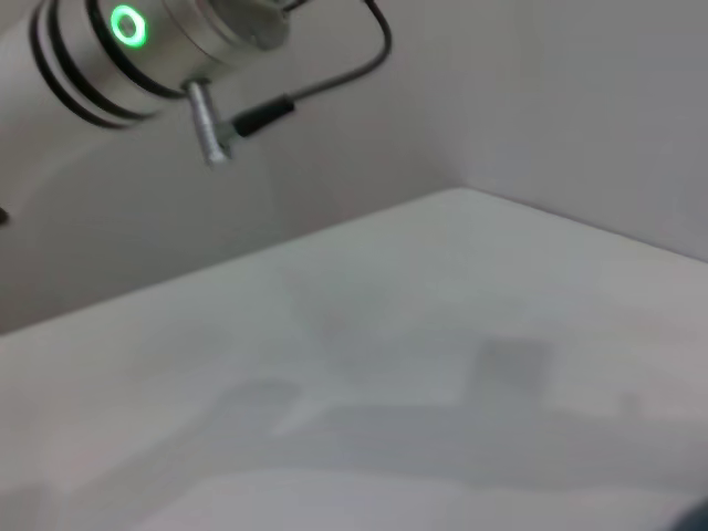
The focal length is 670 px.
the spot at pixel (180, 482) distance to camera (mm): 390
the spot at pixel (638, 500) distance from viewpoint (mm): 300
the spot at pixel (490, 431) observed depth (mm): 368
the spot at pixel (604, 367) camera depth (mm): 398
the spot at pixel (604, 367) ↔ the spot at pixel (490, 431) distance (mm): 85
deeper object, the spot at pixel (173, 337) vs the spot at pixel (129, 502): spot at pixel (173, 337)
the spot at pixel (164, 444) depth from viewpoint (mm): 430
